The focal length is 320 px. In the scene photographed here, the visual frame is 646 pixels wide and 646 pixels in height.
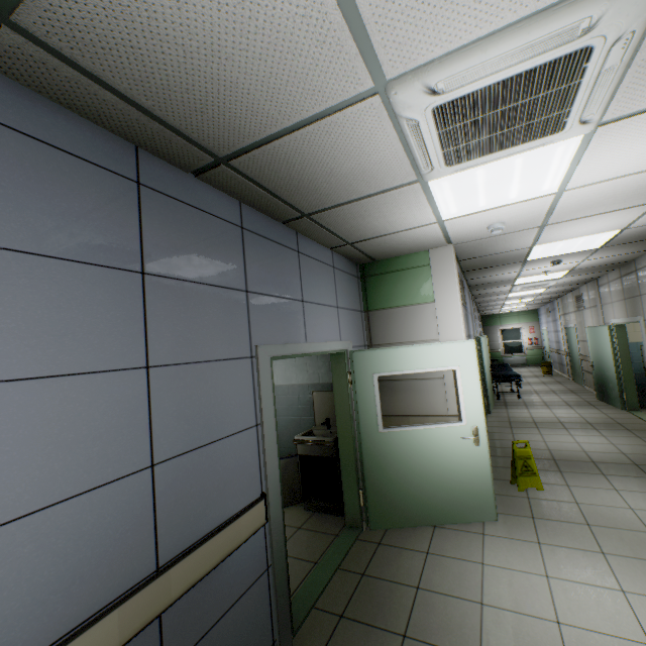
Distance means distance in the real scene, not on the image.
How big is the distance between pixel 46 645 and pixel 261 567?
128cm

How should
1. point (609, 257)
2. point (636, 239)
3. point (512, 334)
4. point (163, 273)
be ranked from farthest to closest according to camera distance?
1. point (512, 334)
2. point (609, 257)
3. point (636, 239)
4. point (163, 273)

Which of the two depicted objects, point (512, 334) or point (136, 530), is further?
point (512, 334)

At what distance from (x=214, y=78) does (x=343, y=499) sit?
4.04 meters

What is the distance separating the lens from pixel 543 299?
12.9 m

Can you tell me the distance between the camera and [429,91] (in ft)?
4.84

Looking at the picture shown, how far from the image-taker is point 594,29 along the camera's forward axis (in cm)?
124

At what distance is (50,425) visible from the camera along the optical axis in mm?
1260

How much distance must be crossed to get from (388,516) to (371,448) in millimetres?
766

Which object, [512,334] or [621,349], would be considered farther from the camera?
[512,334]

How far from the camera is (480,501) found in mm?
3646

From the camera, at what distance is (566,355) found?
1277 cm

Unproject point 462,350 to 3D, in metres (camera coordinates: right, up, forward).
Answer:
(1.64, -0.33, 3.78)

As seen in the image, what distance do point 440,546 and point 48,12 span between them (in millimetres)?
4520

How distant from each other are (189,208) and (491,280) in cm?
684

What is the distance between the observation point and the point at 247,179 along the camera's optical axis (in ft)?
7.16

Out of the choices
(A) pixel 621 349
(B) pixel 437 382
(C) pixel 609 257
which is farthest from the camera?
(A) pixel 621 349

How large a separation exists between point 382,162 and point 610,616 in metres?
3.61

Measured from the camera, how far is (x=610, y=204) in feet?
10.6

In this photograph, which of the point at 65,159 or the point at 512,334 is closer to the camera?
the point at 65,159

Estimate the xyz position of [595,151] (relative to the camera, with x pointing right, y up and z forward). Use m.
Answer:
(1.87, 1.18, 2.22)

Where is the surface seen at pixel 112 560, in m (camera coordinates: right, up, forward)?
(-0.91, -1.03, 1.40)

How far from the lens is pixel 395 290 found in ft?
14.7
